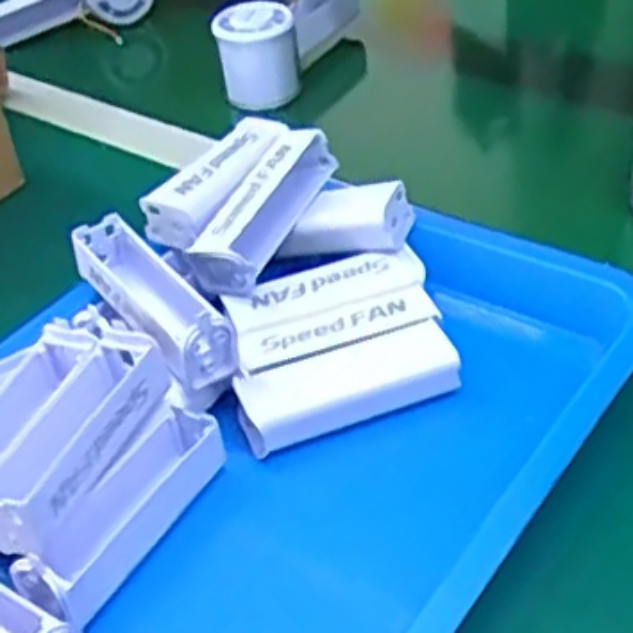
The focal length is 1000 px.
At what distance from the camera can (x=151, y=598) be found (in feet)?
1.319

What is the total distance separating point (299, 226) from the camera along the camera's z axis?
0.533 m

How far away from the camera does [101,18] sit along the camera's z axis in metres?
0.893

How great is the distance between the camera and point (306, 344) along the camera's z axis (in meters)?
0.474

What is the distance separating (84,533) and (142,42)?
0.637 m

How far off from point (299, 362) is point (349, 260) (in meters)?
0.080

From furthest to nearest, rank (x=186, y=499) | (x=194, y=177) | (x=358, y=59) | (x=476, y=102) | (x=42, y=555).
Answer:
1. (x=476, y=102)
2. (x=358, y=59)
3. (x=194, y=177)
4. (x=186, y=499)
5. (x=42, y=555)

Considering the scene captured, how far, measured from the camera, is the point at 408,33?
1.460 meters

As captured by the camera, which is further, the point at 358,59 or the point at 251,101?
the point at 358,59

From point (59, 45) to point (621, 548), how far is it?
2.341 feet

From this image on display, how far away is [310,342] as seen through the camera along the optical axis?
1.555 feet

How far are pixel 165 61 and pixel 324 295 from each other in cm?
53.0

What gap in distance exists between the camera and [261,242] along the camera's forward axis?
0.515m

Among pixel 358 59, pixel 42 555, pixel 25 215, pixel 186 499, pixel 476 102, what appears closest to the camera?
pixel 42 555

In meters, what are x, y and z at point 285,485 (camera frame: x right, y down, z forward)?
(-0.014, 0.076, 0.445)

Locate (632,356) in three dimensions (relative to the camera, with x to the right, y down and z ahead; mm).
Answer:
(140, 18, 438)

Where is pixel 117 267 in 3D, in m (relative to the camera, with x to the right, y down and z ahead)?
(-0.101, -0.025, 0.511)

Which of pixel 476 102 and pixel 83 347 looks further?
pixel 476 102

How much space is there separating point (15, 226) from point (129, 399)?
295 millimetres

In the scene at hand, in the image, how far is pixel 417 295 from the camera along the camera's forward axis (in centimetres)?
49.5

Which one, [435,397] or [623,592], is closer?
[623,592]

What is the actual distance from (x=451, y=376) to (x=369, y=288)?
0.219 feet

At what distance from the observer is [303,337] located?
476mm
